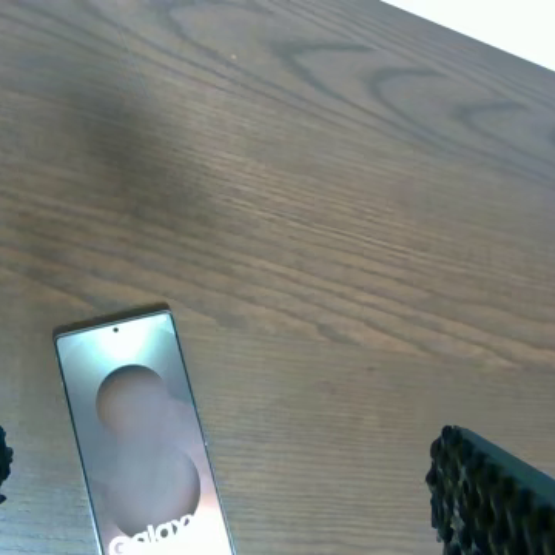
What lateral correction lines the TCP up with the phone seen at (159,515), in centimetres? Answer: left: 3.6 centimetres
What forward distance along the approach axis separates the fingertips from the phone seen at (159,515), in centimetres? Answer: 13.6 centimetres
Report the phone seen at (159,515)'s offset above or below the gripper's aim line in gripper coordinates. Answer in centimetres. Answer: down: 18.8 centimetres
